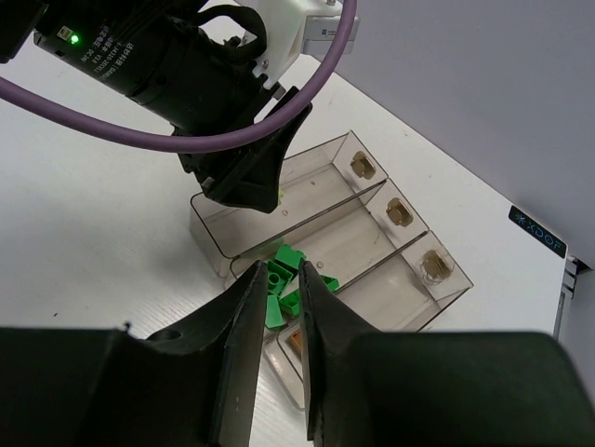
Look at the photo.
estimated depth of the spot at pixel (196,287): 0.384 m
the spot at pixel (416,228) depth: 0.438 m
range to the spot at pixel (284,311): 0.376 m
